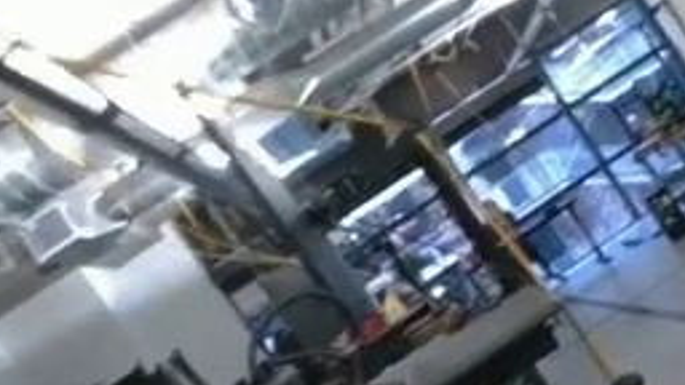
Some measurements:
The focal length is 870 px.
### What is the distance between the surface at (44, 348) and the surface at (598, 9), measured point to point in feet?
11.6

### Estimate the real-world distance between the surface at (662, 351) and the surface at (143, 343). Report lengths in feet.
8.5

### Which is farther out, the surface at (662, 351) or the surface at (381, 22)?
surface at (381, 22)

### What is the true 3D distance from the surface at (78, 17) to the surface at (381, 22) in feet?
5.6

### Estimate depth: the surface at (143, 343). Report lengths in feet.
14.6

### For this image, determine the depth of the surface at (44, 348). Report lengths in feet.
14.6

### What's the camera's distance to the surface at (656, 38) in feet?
16.3

